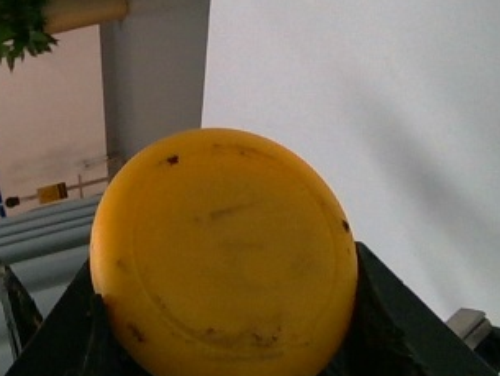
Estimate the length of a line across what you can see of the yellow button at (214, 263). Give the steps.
Real span ≈ 3.4 cm
Endpoints: (90, 243), (355, 287)
Apparent span = √((355 - 90)² + (287 - 243)²) = 269 px
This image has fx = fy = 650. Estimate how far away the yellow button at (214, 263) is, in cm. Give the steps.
Distance = focal length · real span / apparent span = 650 · 3.4 / 269 = 8.2 cm
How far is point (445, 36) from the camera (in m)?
0.257
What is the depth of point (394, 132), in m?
0.305
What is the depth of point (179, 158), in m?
0.088
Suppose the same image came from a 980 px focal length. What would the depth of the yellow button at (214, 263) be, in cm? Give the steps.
Distance = focal length · real span / apparent span = 980 · 3.4 / 269 = 12.4 cm
